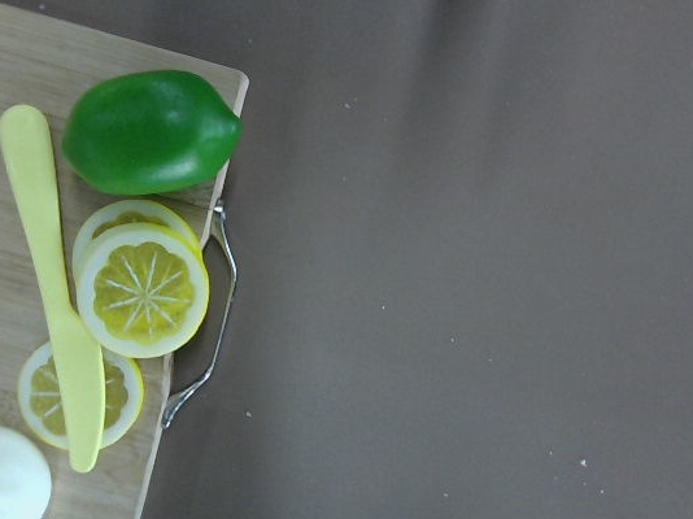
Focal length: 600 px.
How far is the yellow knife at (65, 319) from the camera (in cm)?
27.9
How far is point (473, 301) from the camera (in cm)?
30.3
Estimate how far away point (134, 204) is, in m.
0.270
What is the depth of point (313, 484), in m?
0.314
